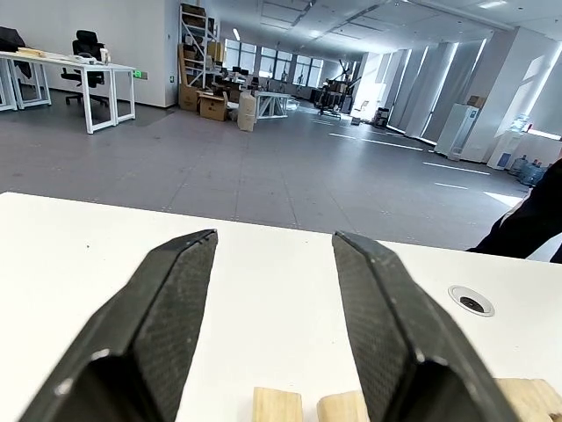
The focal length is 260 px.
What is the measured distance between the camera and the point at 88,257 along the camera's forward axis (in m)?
0.310

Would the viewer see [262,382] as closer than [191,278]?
No

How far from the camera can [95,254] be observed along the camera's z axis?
316 millimetres

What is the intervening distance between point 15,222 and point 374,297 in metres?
0.451

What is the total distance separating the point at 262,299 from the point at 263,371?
0.084m

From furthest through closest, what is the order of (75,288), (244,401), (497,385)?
(75,288) > (244,401) > (497,385)

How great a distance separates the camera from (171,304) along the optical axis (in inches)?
2.47

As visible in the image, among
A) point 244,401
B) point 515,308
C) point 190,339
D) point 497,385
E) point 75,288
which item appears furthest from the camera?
point 515,308

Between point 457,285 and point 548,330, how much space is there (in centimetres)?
11.5

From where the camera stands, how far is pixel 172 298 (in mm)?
63

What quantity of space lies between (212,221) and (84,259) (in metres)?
0.172

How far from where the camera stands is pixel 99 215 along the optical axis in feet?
1.257

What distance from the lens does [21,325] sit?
0.738 ft

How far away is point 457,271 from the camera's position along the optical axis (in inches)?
17.29

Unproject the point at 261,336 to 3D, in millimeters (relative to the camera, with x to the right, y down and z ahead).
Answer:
(-19, 110, 262)

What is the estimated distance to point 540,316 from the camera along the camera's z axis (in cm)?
37.4

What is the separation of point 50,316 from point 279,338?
0.209 meters

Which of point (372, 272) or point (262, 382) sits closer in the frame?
point (372, 272)

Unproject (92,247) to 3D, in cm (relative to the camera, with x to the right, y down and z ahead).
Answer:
(-22.9, 2.8, 32.6)

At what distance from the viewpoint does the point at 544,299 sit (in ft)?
1.353

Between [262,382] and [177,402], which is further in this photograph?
[262,382]

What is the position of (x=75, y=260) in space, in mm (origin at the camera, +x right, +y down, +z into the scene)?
(-232, 41, 302)

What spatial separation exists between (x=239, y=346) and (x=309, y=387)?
71 millimetres
